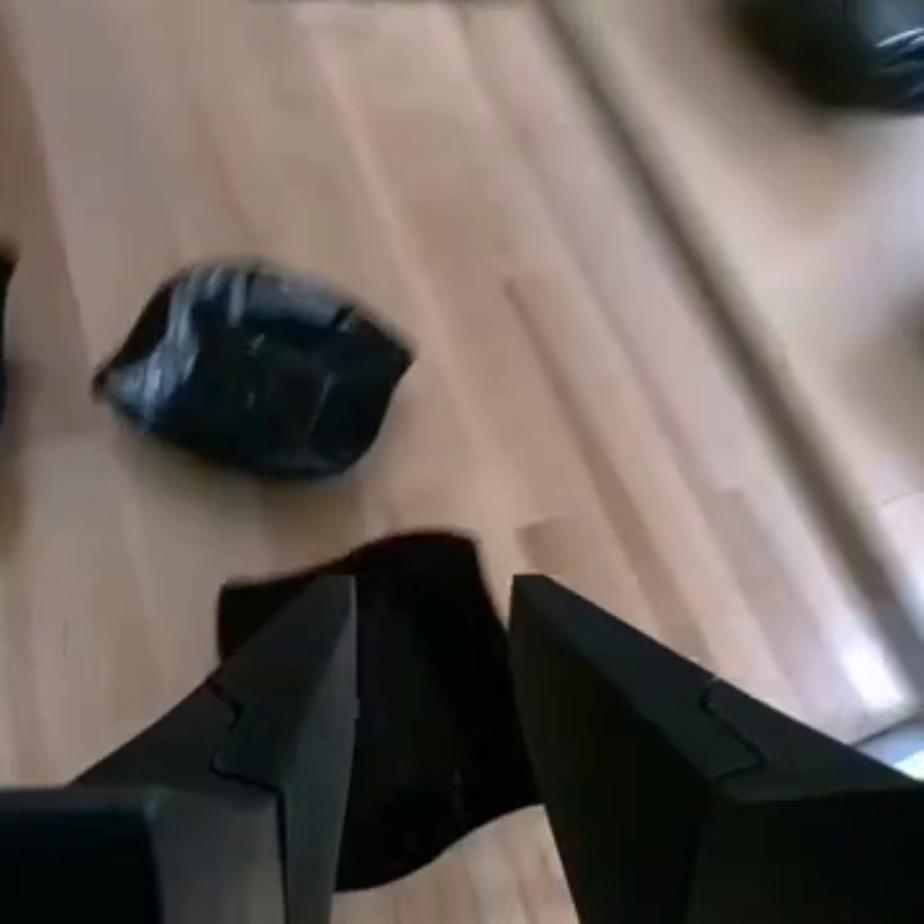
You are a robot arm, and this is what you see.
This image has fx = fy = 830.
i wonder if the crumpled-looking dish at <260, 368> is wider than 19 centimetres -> no
